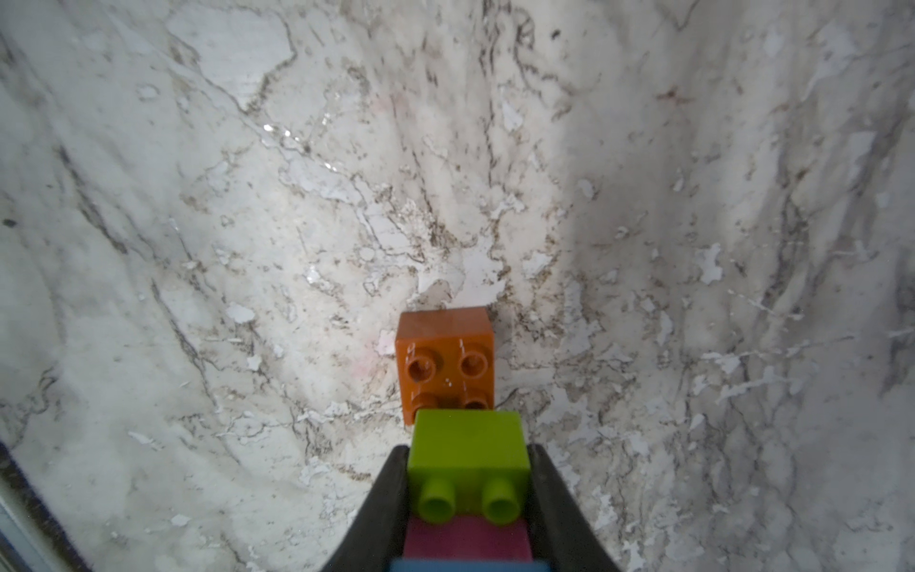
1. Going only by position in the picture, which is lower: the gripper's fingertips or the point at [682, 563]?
The point at [682, 563]
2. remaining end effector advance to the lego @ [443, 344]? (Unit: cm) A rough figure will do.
2 cm
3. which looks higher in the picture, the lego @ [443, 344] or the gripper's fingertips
The lego @ [443, 344]
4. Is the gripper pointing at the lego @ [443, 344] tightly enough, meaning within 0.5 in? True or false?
False
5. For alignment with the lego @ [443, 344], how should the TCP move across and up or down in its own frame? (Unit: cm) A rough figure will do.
Left 1 cm, up 3 cm
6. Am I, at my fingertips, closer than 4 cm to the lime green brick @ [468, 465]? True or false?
True
